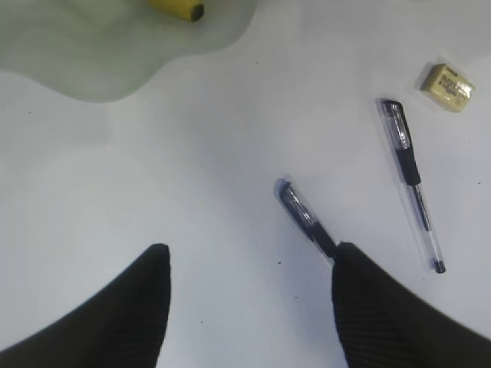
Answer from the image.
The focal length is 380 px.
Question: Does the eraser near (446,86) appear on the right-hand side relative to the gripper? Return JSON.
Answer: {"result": true}

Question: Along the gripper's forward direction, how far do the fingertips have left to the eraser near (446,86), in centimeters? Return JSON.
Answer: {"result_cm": 17.8}

